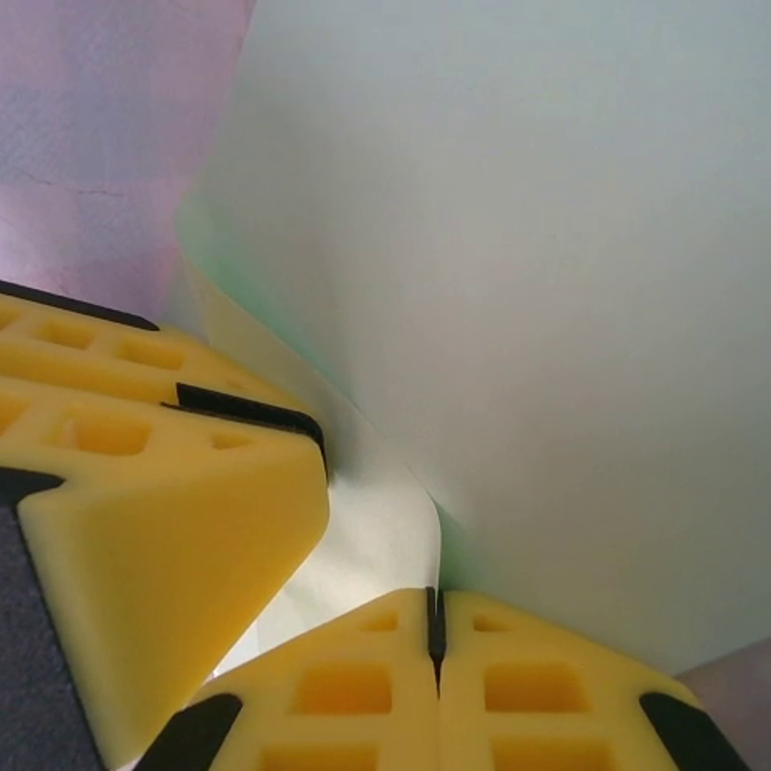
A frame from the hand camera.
Estimate the sideways and vertical offset of the paper located at x=614, y=252 from the gripper's line of sight. Give it in centimetres. Return JSON. Positive means left and up.
=> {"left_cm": -1.7, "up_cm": 5.7}
